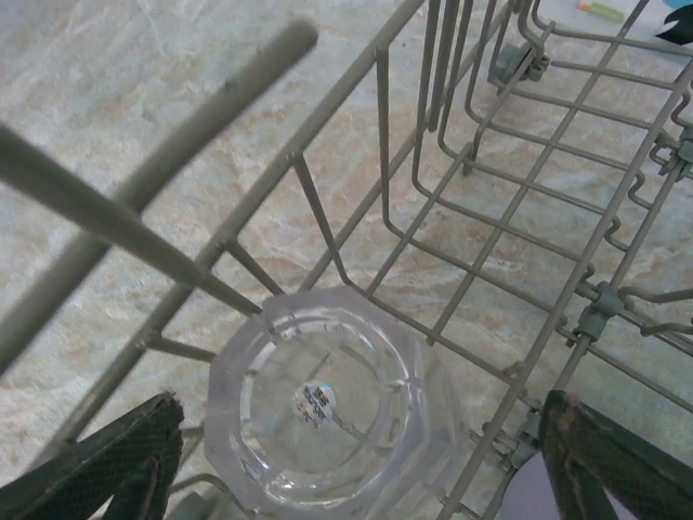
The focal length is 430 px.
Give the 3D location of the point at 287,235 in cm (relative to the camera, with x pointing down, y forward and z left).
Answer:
(-1.6, 27.8, 4.1)

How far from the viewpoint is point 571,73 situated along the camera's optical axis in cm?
30.3

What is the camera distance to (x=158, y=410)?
0.086m

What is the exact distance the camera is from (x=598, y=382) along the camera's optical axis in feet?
0.767

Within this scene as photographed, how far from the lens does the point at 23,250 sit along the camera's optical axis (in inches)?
11.43

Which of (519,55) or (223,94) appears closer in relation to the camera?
(223,94)

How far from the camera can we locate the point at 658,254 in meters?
0.255

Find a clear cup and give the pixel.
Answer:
(330,416)

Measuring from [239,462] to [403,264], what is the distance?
172 millimetres

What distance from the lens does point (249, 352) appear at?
12.6 cm

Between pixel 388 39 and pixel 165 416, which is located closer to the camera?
pixel 165 416

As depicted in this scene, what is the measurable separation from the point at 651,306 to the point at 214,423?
0.249m

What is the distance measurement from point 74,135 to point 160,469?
32.1cm

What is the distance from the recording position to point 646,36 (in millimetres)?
330

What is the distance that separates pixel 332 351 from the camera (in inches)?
4.85

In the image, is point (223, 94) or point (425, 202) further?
point (425, 202)

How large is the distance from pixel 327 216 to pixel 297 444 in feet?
0.600

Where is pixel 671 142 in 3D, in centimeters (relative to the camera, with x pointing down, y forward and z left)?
(-6.5, 22.9, -17.6)
